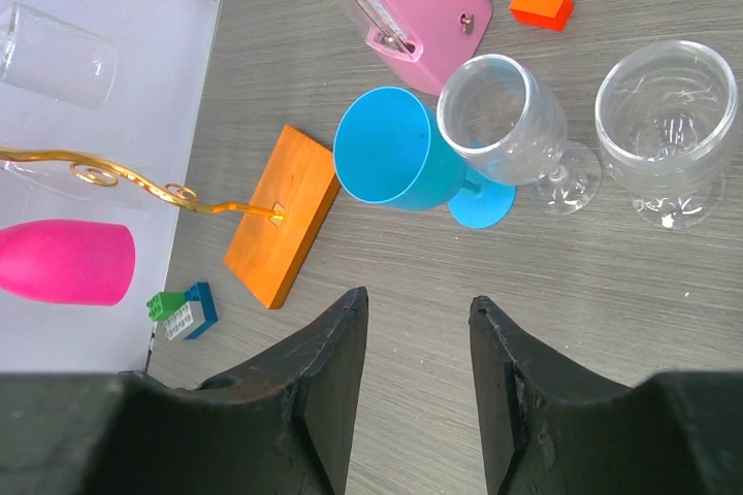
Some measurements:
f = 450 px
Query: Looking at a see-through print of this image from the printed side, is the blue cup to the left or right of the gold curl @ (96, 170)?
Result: right
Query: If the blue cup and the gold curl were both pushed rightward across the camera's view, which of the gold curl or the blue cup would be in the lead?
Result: the blue cup
